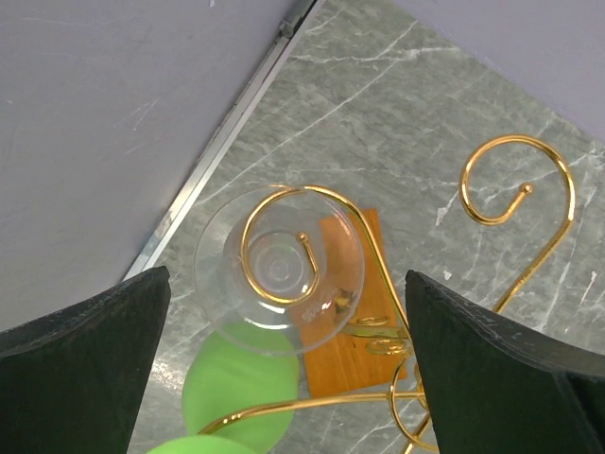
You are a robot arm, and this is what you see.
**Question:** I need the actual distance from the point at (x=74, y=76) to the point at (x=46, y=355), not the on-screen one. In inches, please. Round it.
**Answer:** 8 inches

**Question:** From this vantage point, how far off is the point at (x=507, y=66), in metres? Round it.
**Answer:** 0.54 metres

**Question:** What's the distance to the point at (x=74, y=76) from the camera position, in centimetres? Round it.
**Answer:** 22 centimetres

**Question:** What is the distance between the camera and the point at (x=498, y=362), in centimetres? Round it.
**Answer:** 8 centimetres

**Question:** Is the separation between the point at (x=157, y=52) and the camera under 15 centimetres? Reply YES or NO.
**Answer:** NO

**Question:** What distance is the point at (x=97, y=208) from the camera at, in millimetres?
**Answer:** 341 millimetres

